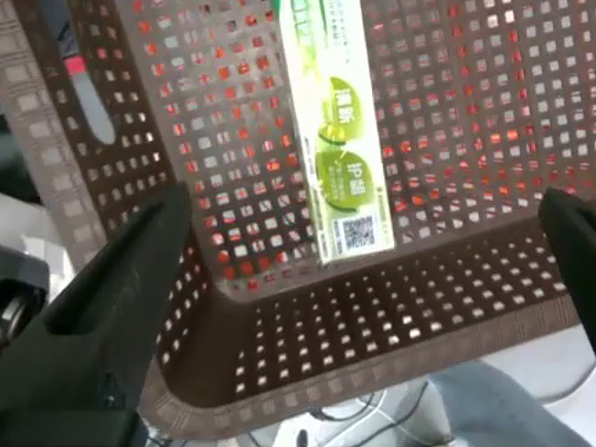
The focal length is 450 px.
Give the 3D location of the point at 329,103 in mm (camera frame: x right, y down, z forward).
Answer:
(16, -61, 229)

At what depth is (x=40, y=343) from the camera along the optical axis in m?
0.076

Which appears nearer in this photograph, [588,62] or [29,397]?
[29,397]

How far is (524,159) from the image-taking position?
285 millimetres

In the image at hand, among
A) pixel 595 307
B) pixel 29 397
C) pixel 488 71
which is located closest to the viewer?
pixel 29 397

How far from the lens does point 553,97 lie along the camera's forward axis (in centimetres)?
27.5

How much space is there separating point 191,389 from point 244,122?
0.489 feet

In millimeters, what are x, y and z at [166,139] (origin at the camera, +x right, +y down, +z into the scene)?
(-76, -49, 268)

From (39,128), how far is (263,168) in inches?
4.77

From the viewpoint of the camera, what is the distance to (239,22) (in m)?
0.253

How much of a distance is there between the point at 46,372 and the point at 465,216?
270 mm

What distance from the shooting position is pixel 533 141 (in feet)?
0.925

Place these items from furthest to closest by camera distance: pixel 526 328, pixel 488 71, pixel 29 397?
pixel 488 71, pixel 526 328, pixel 29 397

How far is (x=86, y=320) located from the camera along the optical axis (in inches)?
3.28

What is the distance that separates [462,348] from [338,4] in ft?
0.591

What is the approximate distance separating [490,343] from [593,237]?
144 mm

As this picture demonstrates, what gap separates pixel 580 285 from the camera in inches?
3.83

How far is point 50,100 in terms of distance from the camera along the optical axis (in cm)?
19.0

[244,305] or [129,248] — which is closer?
[129,248]

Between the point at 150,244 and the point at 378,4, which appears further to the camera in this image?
the point at 378,4

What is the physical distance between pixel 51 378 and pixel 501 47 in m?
0.283

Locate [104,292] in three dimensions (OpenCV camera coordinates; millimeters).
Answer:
(-36, 13, 88)

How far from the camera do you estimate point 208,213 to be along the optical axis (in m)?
0.284
